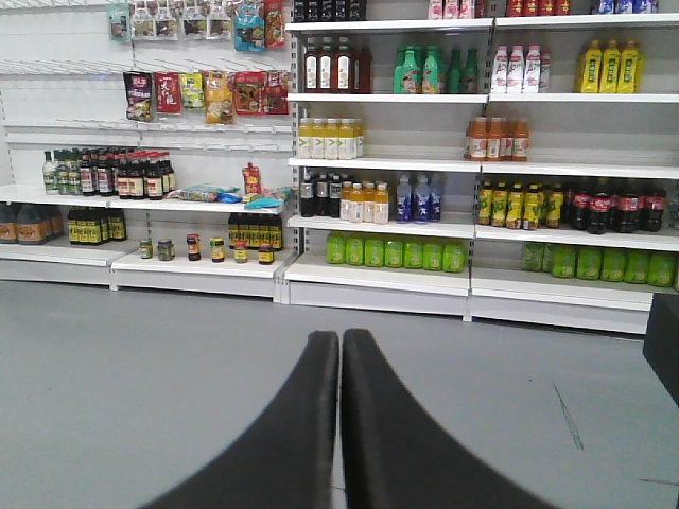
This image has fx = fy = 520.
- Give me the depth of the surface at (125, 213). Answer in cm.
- 301 centimetres
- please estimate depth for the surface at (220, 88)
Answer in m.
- 2.67 metres
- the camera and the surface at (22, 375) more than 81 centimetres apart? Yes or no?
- yes
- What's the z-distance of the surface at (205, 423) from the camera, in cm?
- 164 centimetres
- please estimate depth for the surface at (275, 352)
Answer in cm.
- 207 centimetres
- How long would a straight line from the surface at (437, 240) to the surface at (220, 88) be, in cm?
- 133 centimetres
